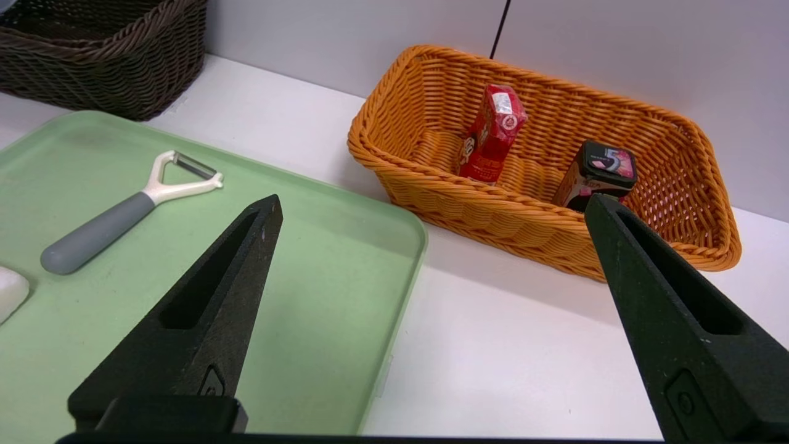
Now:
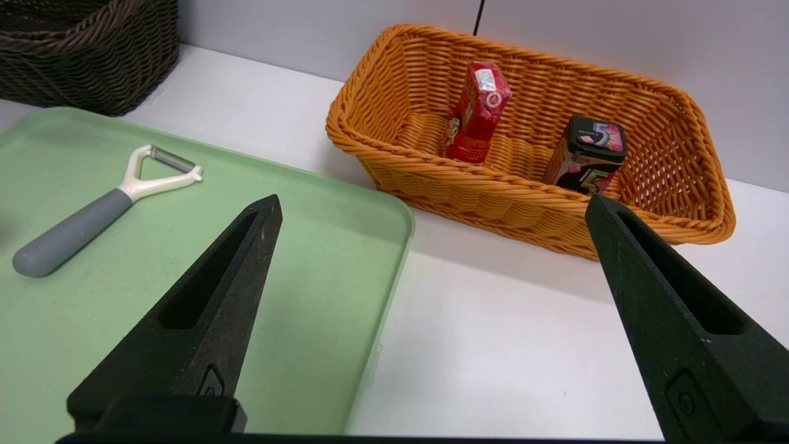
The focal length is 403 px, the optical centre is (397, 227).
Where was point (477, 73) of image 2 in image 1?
[494, 96]
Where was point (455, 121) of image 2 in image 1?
[470, 140]
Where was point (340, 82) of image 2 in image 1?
[362, 99]
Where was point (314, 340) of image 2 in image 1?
[326, 348]
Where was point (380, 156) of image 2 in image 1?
[398, 173]
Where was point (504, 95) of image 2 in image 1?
[520, 118]
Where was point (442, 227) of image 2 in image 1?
[454, 242]
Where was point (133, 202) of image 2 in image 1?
[156, 205]
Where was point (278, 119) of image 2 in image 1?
[296, 131]
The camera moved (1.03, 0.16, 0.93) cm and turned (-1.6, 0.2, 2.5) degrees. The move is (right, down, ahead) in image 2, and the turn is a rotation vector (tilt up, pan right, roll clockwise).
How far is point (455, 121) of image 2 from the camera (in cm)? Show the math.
Match in image 1: (470, 140)
Lens distortion: small
With the camera's turn undone = (470, 140) rotated by (1.6, -0.2, -2.5) degrees = (465, 125)
Shift in x = 465 - 455 = 10 px
Pixels from centre = 465 - 397 = 68 px
Depth = (focal length × move right - pixels from centre × move ahead) / shift = (403 × 1.03 - 68 × 0.93) / 10 = (415.09 - 63.24) / 10 = 351.85 / 10 = 35.2 cm
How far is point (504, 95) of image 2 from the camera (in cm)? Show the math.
Match in image 1: (520, 118)
Lens distortion: small
With the camera's turn undone = (520, 118) rotated by (1.6, -0.2, -2.5) degrees = (514, 101)
Shift in x = 514 - 504 = 10 px
Pixels from centre = 514 - 397 = 117 px
Depth = (focal length × move right - pixels from centre × move ahead) / shift = (403 × 1.03 - 117 × 0.93) / 10 = (415.09 - 108.81) / 10 = 306.28 / 10 = 30.6 cm
